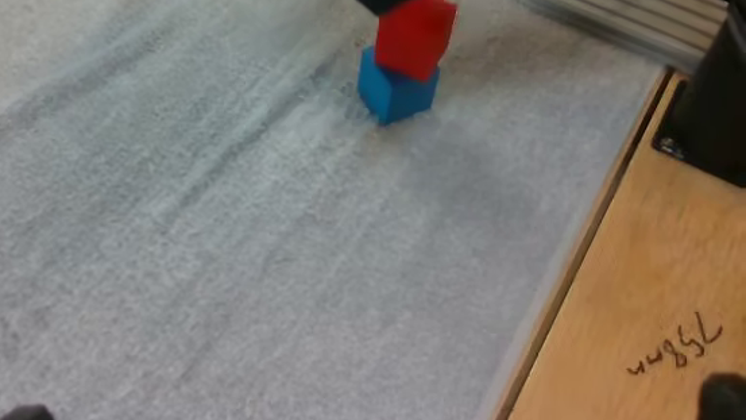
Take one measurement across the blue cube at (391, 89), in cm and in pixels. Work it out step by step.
True span ≈ 5.6 cm
Edges: (358, 79), (432, 103)
Apparent span = √((432 - 358)² + (103 - 79)²) = 78 px
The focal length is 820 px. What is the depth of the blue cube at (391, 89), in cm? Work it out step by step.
Depth = focal length × true span / apparent span = 820 × 5.6 / 78 = 58.9 cm
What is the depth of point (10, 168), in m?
0.536
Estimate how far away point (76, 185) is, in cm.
53.1
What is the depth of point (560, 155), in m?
0.578
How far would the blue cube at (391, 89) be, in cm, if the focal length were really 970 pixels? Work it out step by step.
Depth = focal length × true span / apparent span = 970 × 5.6 / 78 = 69.6 cm
